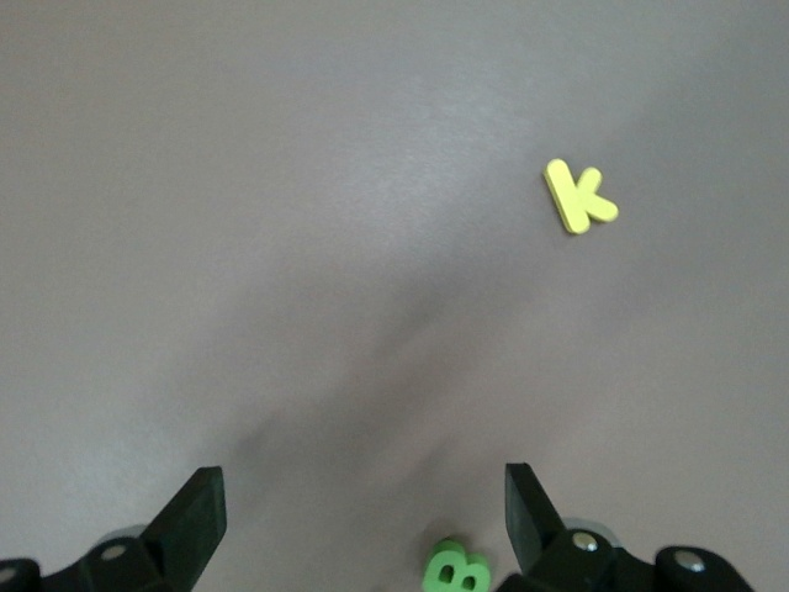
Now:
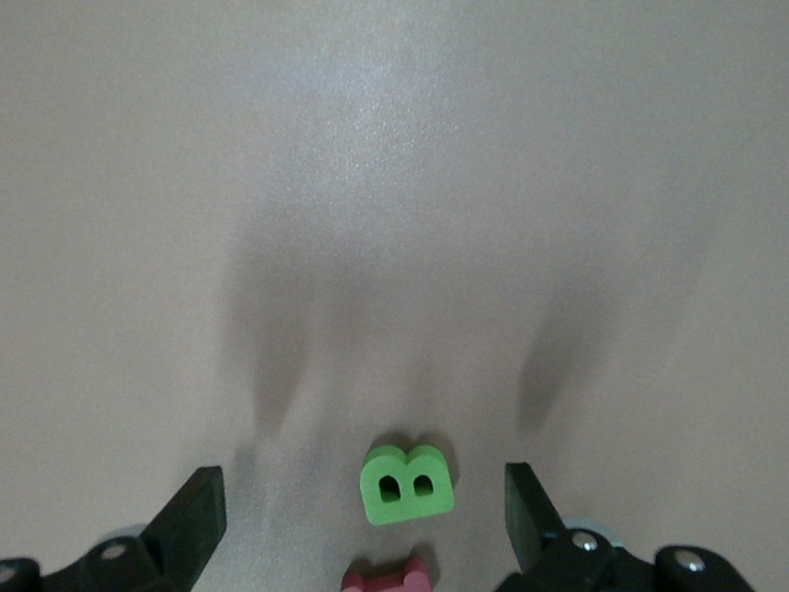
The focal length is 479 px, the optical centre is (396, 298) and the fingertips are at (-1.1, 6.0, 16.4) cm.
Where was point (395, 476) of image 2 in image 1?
[454, 567]
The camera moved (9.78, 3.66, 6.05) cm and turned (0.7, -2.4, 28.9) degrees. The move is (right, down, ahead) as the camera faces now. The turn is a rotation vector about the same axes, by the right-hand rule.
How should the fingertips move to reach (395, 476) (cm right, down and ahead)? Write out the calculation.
Match in image 1: (454, 567)
Lens distortion: small
Without the rotation = (454, 567) rotated by (-0.7, 2.4, -28.9) degrees = (601, 510)
Disparity in x = 601 − 395 = 206 px
Pixels from centre = 601 − 396 = 205 px
Depth = (focal length × move right − pixels from centre × move ahead) ÷ disparity = (479 × 9.78 − 205 × 6.05) ÷ 206 = (4684.62 − 1240.25) ÷ 206 = 3444.37 ÷ 206 = 16.7 cm
Right of the camera = (x − centre x) × depth ÷ focal length = (395 − 396) × 16.7 ÷ 479 = 0.0 cm
Down from the camera = (y − centre y) × depth ÷ focal length = (476 − 298) × 16.7 ÷ 479 = 6.2 cm
Offset = (right, down, depth) − fingertips = (0.0, 6.2, 16.7) − (-1.1, 6.0, 16.4) = (1.1, 0.2, 0.3) cm
Between the fingers? yes
